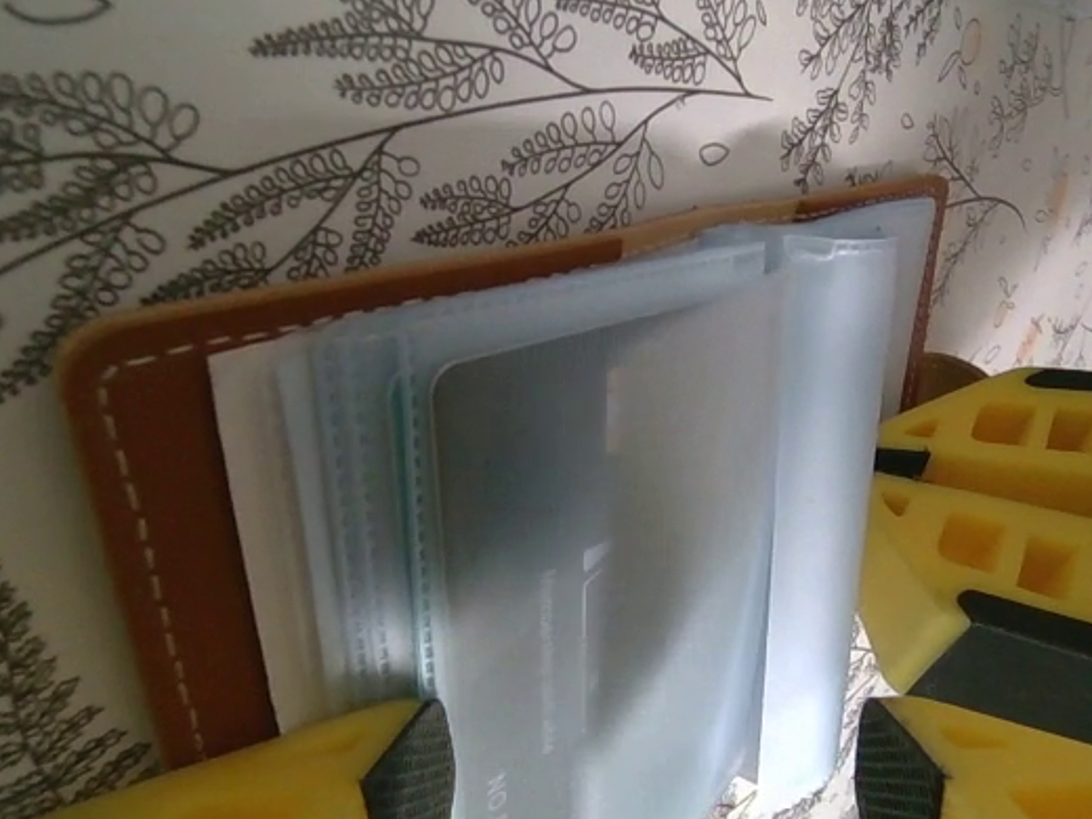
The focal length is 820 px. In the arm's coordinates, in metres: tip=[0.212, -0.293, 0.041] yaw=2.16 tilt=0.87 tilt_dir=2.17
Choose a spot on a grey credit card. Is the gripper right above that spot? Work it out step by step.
Grey credit card: at (572, 540)
Going straight down, the gripper lands at: (550, 670)
Offset right in the picture: about 0.004 m
Offset up in the picture: about 0.017 m
Picture right, in the arm's axes = (cos(yaw), sin(yaw)) = (cos(2.16), sin(2.16)) = (-0.556, 0.831)
Picture up, in the arm's axes = (-sin(yaw), cos(yaw)) = (-0.831, -0.556)
Move = offset right * picture right + offset up * picture up = 0.004 * (-0.556, 0.831) + 0.017 * (-0.831, -0.556) = (-0.016, -0.006) m
Goal = tip + move = (0.212, -0.293) + (-0.016, -0.006) = (0.196, -0.299) m
Distance to move = sqrt((-0.016)^2 + (-0.006)^2) = 0.017 m
Lined up (within 0.02 m)? 0.017 < 0.02, so yes
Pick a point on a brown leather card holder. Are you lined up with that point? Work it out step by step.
Brown leather card holder: at (139, 500)
Going straight down, the gripper lands at: (550, 670)
Offset right in the picture: about -0.036 m
Offset up in the picture: about 0.038 m
Picture right, in the arm's axes = (cos(yaw), sin(yaw)) = (cos(2.16), sin(2.16)) = (-0.556, 0.831)
Picture up, in the arm's axes = (-sin(yaw), cos(yaw)) = (-0.831, -0.556)
Move = offset right * picture right + offset up * picture up = -0.036 * (-0.556, 0.831) + 0.038 * (-0.831, -0.556) = (-0.012, -0.051) m
Goal = tip + move = (0.212, -0.293) + (-0.012, -0.051) = (0.200, -0.344) m
Distance to move = sqrt((-0.012)^2 + (-0.051)^2) = 0.052 m
Lined up (within 0.02 m)? 0.052 >= 0.02, so no
